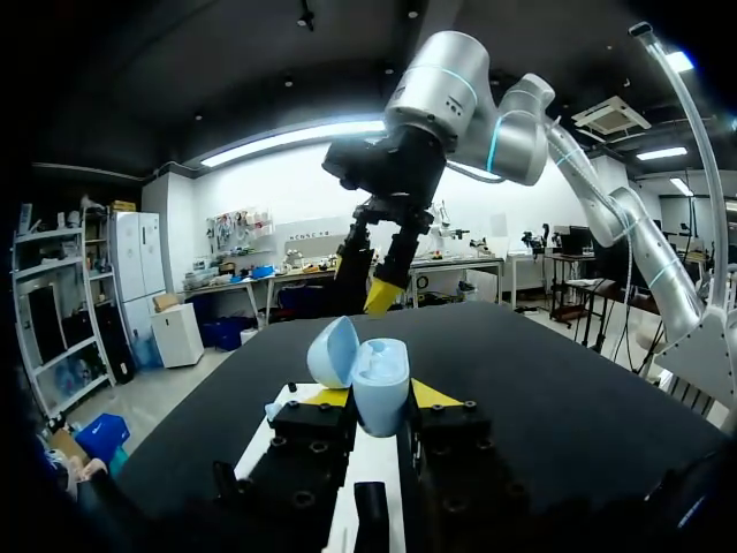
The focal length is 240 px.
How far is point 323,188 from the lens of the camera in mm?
2933

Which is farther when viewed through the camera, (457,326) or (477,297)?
(477,297)

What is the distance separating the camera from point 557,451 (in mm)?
150

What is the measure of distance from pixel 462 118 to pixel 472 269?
2.824m

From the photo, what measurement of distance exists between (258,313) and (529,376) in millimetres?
2822

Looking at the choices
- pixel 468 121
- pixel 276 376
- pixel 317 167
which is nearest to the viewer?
pixel 468 121

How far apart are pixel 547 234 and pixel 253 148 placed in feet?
12.995

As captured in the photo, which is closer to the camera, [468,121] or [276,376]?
[468,121]

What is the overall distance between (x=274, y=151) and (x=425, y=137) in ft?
11.662

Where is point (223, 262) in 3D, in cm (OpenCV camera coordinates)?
(-235.6, -40.9, 297.0)

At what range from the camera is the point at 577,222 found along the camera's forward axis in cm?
302.9

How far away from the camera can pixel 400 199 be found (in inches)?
8.25

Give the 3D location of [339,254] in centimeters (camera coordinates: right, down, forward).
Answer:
(-5.8, -4.5, 29.7)

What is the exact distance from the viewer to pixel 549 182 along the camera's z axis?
2.943 m

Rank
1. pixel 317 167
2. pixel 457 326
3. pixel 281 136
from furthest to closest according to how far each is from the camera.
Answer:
pixel 317 167, pixel 281 136, pixel 457 326

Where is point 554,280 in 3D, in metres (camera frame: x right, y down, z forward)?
(1.957, -0.111, 2.327)

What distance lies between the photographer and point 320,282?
2.624 meters

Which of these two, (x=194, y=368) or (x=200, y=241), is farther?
(x=200, y=241)

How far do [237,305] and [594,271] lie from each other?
493.4cm

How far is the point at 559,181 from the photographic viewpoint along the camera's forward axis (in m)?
2.942

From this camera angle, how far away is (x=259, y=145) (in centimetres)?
239.3

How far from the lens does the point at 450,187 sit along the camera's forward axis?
9.629ft

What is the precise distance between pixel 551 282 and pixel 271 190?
168.56 inches
